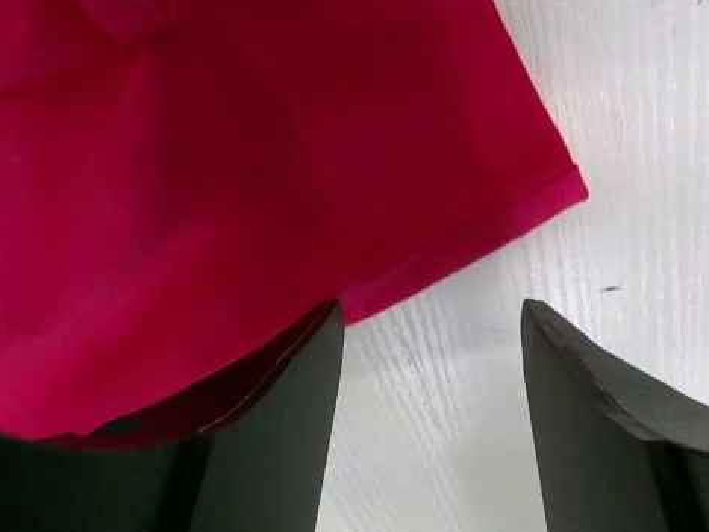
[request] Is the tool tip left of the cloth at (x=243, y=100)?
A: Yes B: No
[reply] B
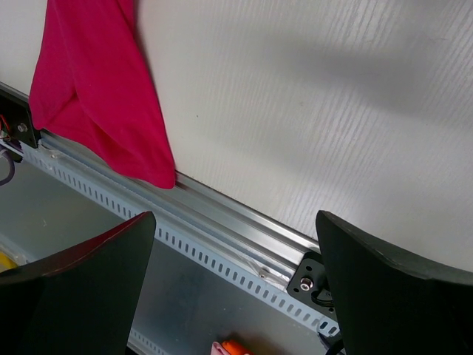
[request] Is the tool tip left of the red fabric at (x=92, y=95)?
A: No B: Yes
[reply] A
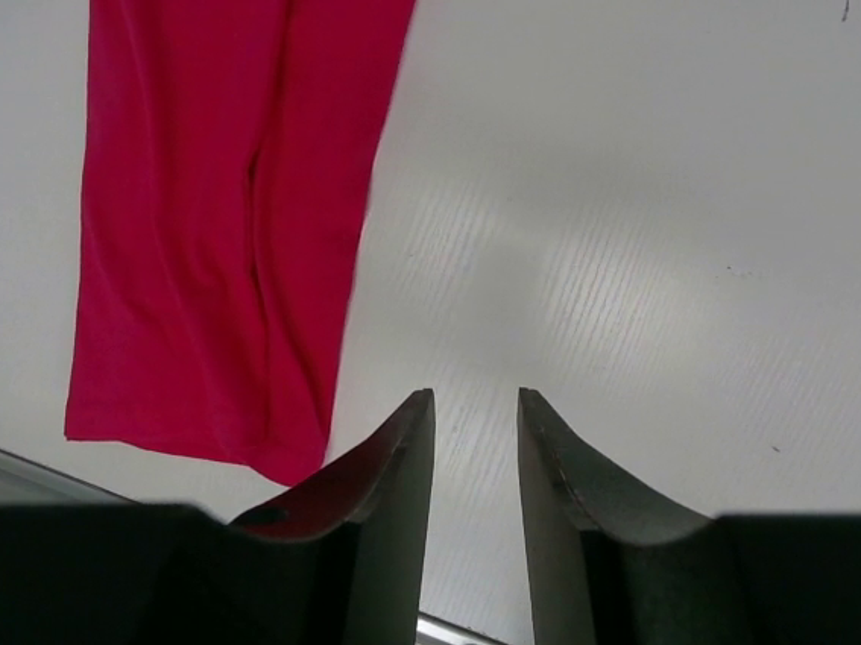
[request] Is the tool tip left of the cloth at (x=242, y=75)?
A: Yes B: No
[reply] B
